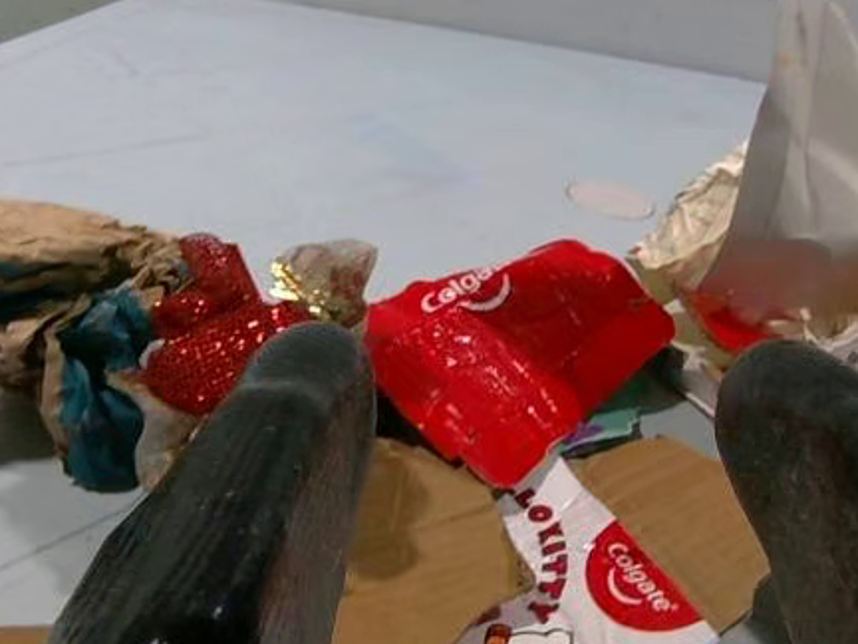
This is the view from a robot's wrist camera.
[request] Find the depth of the red Colgate packet at x=491, y=356. Give it in millimetres. Format: JSON
[reply] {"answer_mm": 240}
[request] How wide is the red Colgate packet at x=491, y=356 where the fingers would close on it, in millimetres? Format: JSON
[reply] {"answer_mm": 59}
